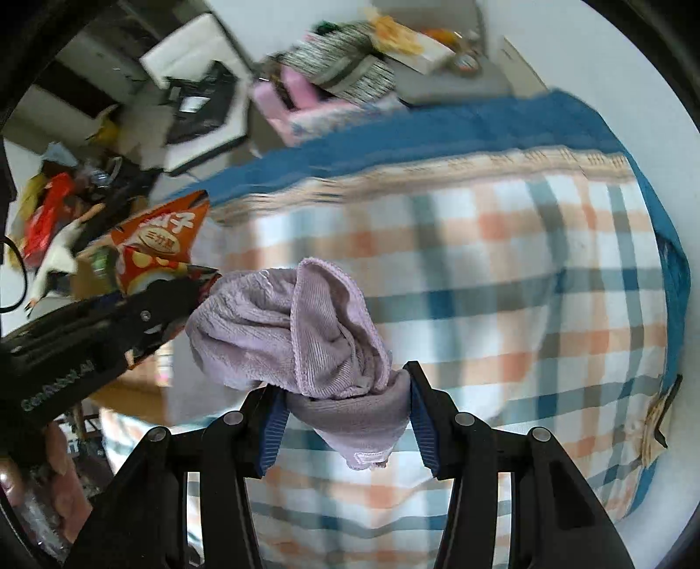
Query: Between the blue-bordered orange-and-teal checked cloth at (x=503, y=272) and the lilac plush towel at (x=306, y=333), which is at greater depth?
Result: blue-bordered orange-and-teal checked cloth
Query: How far does the camera sit from the surface at (x=321, y=475)? (Unit: millimetres) Digits only.
Result: 272
Query: How far away from the viewer does the surface at (x=236, y=426) sit? (Unit: millimetres) Digits only.
Result: 70
Query: Tell me the distance between the camera and the surface at (x=384, y=517). (Unit: millimetres) Digits only.
Result: 249
Query: Depth of the surface at (x=193, y=344) from the viewer? (Unit: millimetres) Digits only.
Result: 95
Query: What's the z-distance of the surface at (x=454, y=189) from the camera? (Unit: millimetres) Digits only.
Result: 272
Query: the surface at (x=285, y=259) vs the surface at (x=221, y=328), which is further away
Result: surface at (x=285, y=259)
